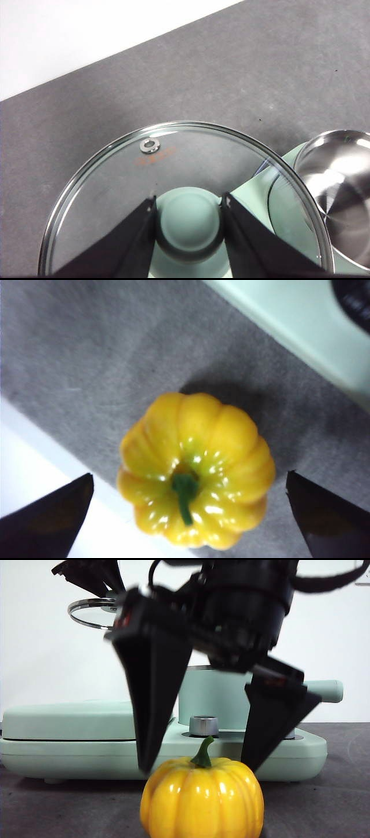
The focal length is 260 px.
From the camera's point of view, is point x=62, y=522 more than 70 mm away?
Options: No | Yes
Yes
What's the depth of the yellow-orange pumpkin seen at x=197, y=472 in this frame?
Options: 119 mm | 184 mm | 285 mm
119 mm
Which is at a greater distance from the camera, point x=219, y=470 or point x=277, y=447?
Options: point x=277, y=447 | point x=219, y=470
point x=277, y=447
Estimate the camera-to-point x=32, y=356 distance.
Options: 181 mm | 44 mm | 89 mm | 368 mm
181 mm
